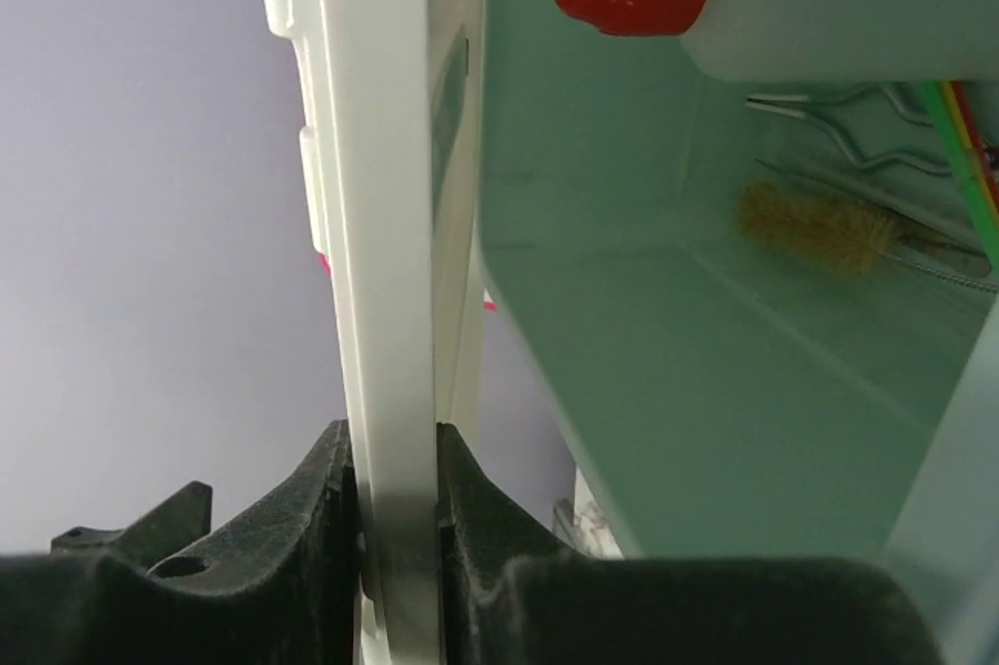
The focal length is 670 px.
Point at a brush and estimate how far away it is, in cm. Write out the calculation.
Location: (839, 232)
Edges: (861, 274), (875, 208)
Size in the image = sqrt((875 - 861)^2 + (274 - 208)^2) = 67 px
Physical size ≈ 2.7 cm
Depth = focal length * physical size / size in the image = 670 * 2.7 / 67 = 27.0 cm
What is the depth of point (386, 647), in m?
0.113
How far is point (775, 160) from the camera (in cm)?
32.0
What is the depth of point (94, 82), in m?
0.575
